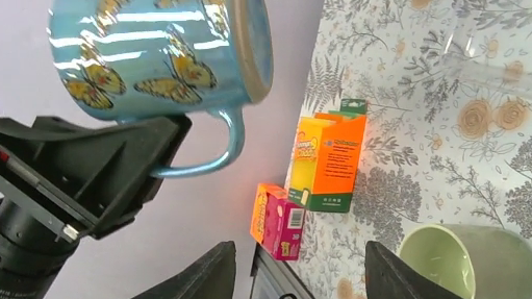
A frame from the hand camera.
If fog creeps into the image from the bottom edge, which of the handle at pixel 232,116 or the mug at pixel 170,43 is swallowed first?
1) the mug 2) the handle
2
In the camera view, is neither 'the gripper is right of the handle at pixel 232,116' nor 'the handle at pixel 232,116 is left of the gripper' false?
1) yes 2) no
1
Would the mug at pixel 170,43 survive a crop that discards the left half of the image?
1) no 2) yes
1
